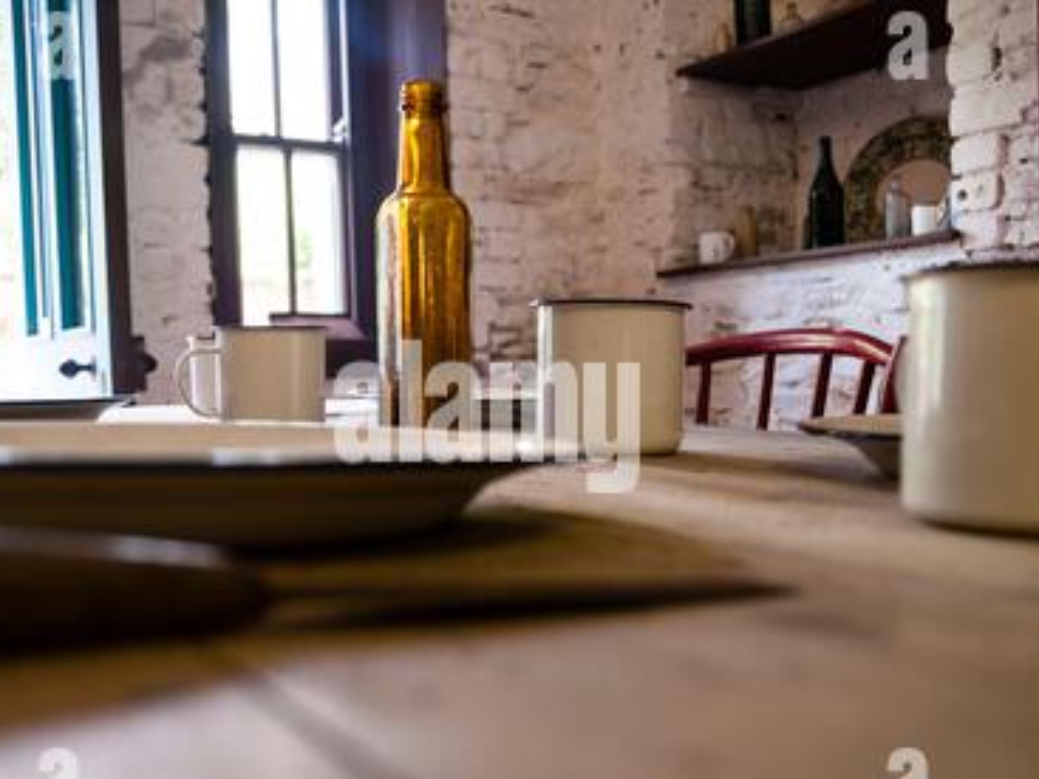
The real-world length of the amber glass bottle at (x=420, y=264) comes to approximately two hundred fifty-eight millimetres.
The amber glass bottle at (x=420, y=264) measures sixty-eight millimetres across.
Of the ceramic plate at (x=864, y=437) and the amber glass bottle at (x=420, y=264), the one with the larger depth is the amber glass bottle.
